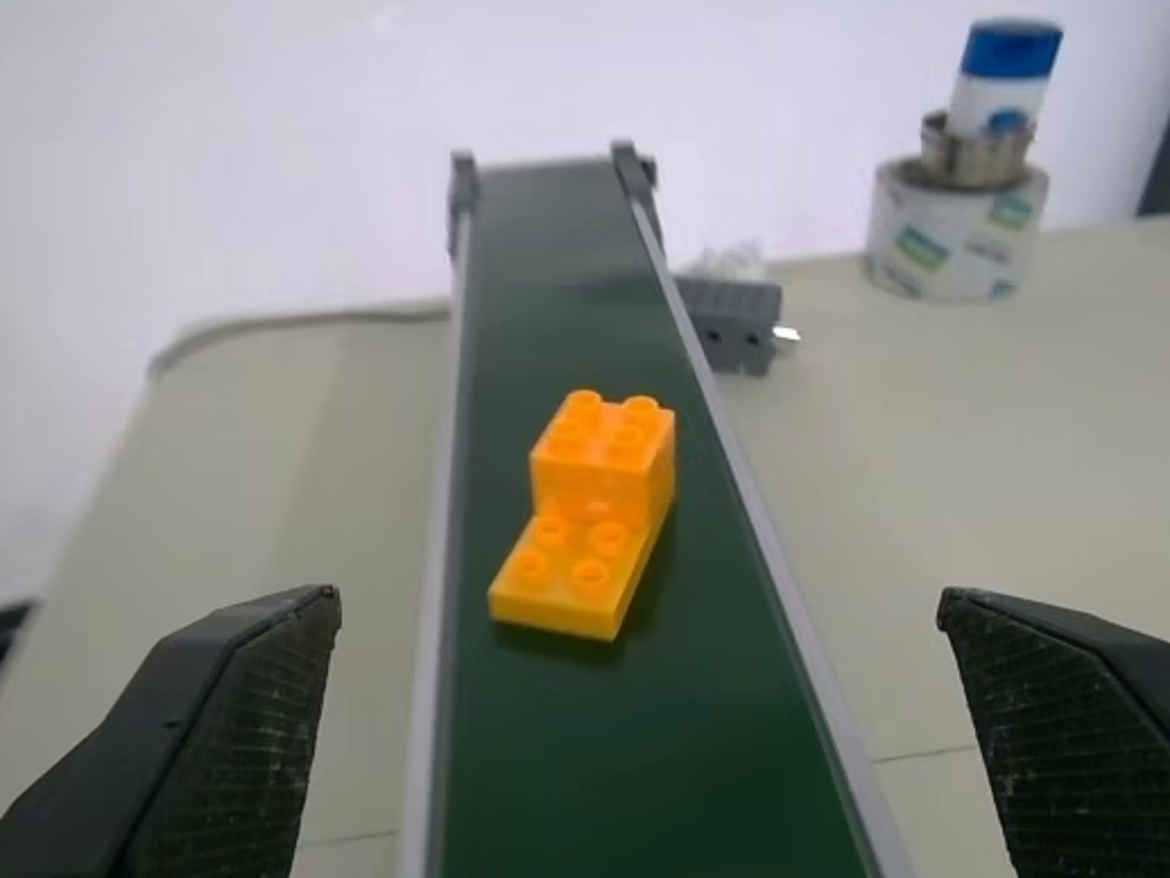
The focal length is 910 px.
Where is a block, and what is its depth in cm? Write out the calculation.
Position in the image: (591, 510)
Endpoints: (532, 496), (660, 535)
Apparent span = sqrt((660 - 532)^2 + (535 - 496)^2) = 134 px
True span ≈ 3.1 cm
Distance = focal length * true span / apparent span = 910 * 3.1 / 134 = 21.1 cm
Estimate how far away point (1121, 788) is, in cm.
7.1
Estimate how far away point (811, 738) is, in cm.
16.8
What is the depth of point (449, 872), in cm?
15.0
